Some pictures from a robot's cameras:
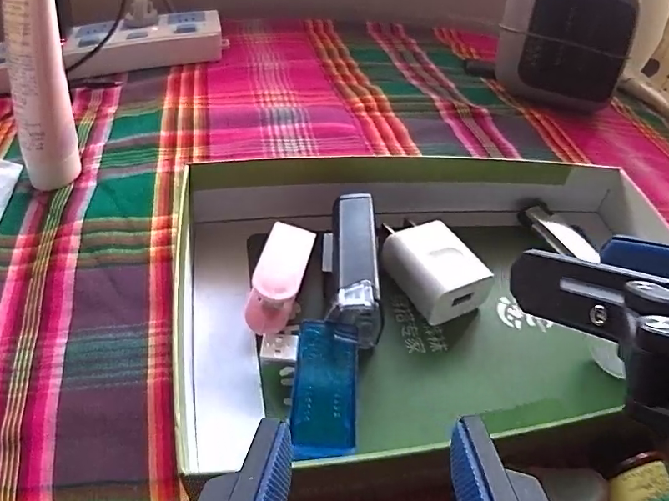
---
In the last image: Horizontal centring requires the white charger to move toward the left.
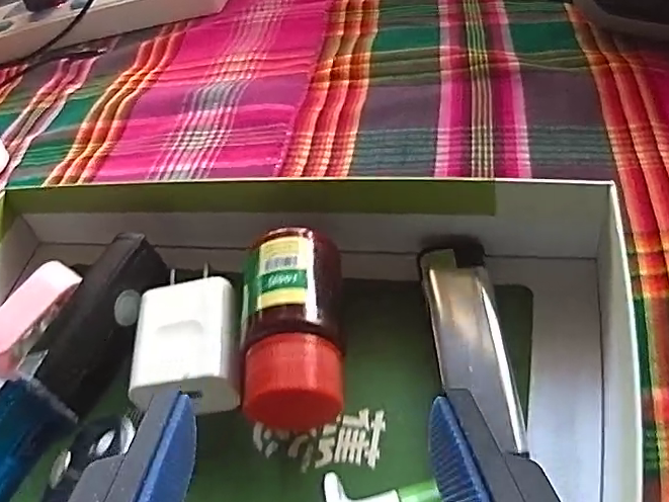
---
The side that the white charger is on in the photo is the left.
